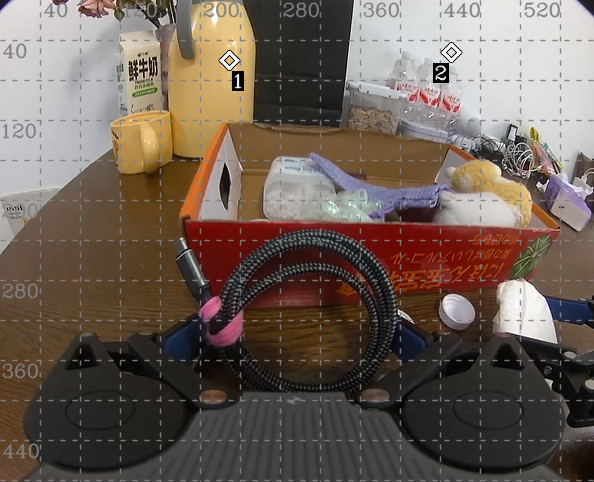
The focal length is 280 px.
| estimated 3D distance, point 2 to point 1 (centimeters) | 57 |
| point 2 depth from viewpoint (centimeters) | 49 |
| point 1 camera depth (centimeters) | 32 |
